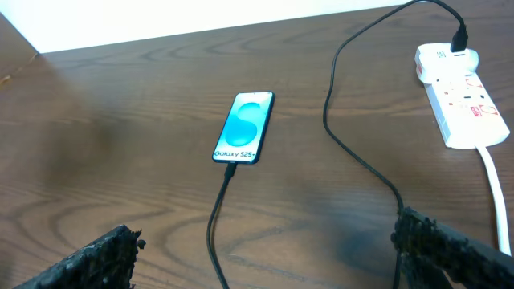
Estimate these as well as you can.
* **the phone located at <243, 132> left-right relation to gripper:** left
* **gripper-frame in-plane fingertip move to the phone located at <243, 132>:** 20 millimetres to the left, 92 millimetres down
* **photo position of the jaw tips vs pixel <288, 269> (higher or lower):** higher
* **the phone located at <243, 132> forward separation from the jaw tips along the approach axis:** 329 millimetres
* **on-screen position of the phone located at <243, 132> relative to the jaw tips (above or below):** above
